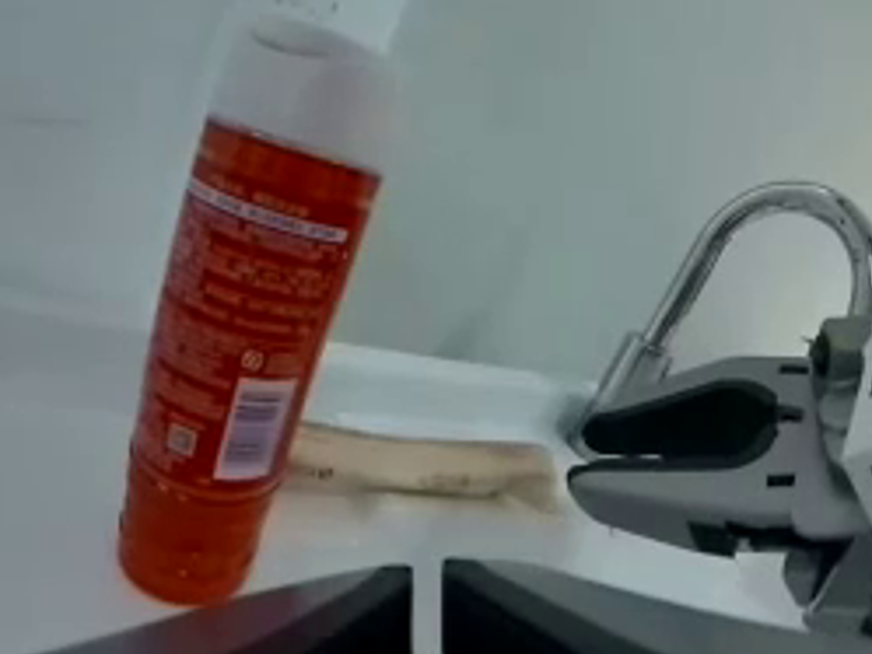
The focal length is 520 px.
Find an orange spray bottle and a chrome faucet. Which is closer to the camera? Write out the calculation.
Orange spray bottle: at (246, 333), depth ≈ 15.4 cm
Chrome faucet: at (688, 267), depth ≈ 38.2 cm
Comparison: 15.4 < 38.2
Closer: orange spray bottle
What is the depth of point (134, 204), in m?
0.27
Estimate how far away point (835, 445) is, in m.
0.16
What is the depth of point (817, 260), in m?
0.85
